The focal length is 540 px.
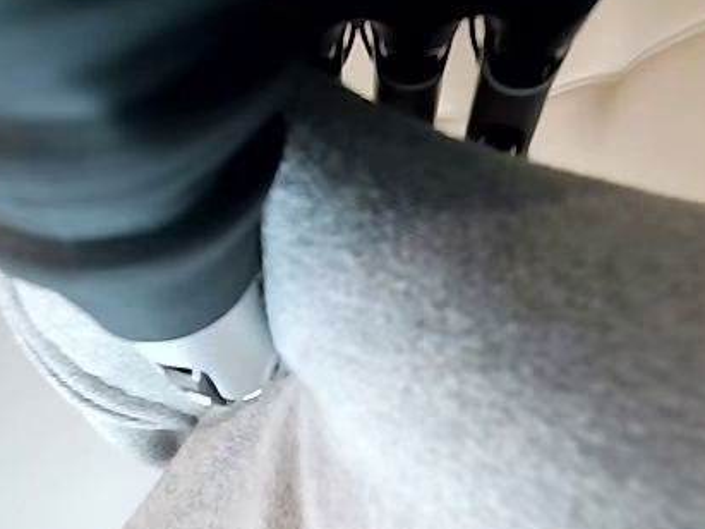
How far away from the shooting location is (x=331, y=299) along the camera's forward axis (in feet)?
0.26

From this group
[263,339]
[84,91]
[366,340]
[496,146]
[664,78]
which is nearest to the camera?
[84,91]

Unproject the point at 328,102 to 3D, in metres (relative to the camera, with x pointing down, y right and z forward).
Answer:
(-0.024, -0.004, 0.085)

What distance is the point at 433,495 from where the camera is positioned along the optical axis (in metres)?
0.07

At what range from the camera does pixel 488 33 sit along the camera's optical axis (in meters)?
0.10

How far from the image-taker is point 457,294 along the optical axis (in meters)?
0.07

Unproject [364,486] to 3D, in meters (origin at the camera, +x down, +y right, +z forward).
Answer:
(0.031, 0.002, 0.073)

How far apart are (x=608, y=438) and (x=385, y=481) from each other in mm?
27

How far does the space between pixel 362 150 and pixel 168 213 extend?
0.03 metres

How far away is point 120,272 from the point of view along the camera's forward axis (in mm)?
65

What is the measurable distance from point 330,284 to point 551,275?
0.094 ft

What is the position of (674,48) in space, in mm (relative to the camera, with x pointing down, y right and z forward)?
(-196, 295, 559)

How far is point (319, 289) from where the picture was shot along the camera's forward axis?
0.259ft

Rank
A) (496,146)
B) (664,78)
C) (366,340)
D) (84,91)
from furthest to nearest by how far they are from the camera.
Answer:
(664,78), (496,146), (366,340), (84,91)

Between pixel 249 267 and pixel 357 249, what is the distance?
0.02 metres

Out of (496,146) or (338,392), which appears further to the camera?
(496,146)

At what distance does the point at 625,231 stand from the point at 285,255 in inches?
1.74

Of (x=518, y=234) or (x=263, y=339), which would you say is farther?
(x=263, y=339)

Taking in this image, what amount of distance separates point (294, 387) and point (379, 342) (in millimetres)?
28

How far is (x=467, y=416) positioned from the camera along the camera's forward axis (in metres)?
0.07

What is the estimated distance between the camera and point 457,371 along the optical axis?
6.7 centimetres

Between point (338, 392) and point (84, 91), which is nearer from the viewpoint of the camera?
point (84, 91)

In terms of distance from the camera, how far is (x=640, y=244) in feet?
0.22
